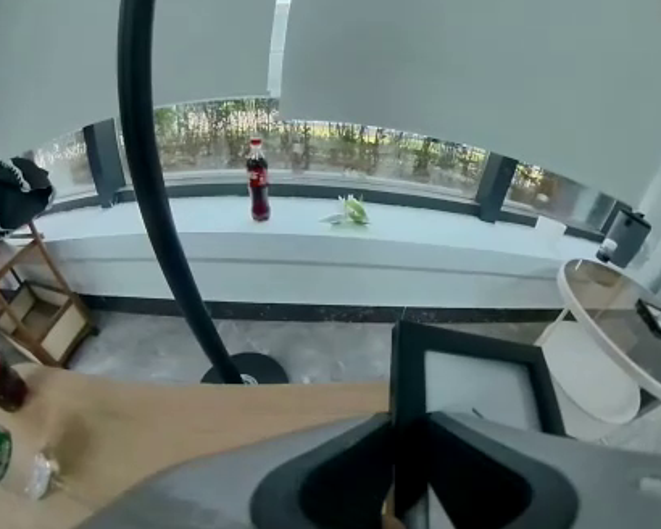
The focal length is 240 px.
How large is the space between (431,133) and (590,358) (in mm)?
950

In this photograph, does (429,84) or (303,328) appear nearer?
(429,84)

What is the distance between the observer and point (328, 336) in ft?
2.885

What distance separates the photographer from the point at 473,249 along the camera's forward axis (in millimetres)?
675

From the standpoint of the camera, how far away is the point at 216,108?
2.820 ft

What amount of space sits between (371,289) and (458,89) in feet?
2.324

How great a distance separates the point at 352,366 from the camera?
2.530ft

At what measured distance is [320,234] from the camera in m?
0.707

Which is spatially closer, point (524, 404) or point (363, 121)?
point (524, 404)

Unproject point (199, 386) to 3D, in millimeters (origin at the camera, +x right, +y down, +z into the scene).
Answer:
(-164, 139, 268)

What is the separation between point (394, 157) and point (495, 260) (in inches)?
21.86

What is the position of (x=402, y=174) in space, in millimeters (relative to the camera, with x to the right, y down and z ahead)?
(277, -372, 934)

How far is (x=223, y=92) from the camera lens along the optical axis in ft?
2.229

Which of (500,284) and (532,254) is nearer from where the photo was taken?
(532,254)

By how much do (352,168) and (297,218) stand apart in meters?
0.338

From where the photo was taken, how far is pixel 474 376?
109 millimetres

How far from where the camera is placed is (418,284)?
2.582 ft
